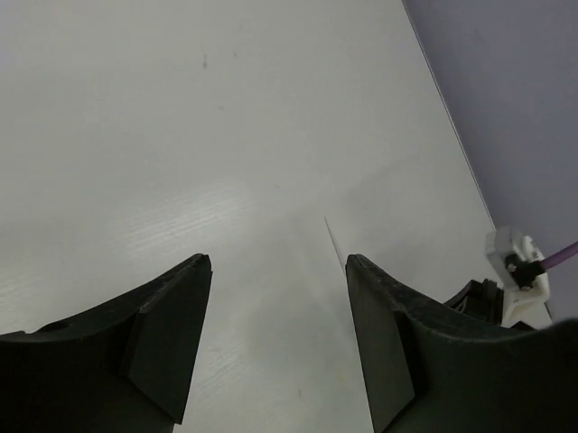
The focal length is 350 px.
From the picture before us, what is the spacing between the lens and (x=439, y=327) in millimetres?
70

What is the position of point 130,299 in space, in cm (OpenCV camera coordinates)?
(-4.3, 2.1, 9.4)

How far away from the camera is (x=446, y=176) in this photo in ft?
2.001

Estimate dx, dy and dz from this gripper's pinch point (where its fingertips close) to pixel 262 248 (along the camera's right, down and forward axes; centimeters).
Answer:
(-2.6, 1.3, 23.1)

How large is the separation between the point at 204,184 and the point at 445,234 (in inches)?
15.99

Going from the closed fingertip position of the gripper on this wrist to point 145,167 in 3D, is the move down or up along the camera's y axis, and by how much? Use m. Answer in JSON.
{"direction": "up", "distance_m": 0.067}

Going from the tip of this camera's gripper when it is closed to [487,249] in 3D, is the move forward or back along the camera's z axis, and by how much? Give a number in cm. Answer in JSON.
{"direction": "forward", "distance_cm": 12.9}

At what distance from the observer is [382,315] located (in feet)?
0.304

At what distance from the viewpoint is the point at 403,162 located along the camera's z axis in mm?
548

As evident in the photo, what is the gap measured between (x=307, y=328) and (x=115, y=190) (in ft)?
0.792

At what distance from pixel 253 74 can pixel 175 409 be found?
0.392 m

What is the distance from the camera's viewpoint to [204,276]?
0.462 ft

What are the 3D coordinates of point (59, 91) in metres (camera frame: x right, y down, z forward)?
(-0.200, -0.112, 0.301)

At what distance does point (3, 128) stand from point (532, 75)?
0.728 m

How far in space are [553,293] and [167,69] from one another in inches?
30.81

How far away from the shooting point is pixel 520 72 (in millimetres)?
600

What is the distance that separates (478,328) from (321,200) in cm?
37.3

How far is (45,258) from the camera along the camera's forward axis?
0.892 feet

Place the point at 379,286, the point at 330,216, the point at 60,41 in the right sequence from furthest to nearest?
the point at 330,216 > the point at 60,41 > the point at 379,286

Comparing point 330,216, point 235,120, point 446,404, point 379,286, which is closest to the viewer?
point 446,404

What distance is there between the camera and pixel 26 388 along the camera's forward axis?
52 millimetres

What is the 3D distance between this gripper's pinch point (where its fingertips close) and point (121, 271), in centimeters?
20.7

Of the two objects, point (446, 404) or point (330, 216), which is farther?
point (330, 216)

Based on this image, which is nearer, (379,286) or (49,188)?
(379,286)

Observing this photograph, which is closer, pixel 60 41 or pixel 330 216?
pixel 60 41

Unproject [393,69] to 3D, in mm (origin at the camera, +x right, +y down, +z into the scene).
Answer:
(169, -252, 584)

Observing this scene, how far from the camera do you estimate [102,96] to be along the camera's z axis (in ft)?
1.049
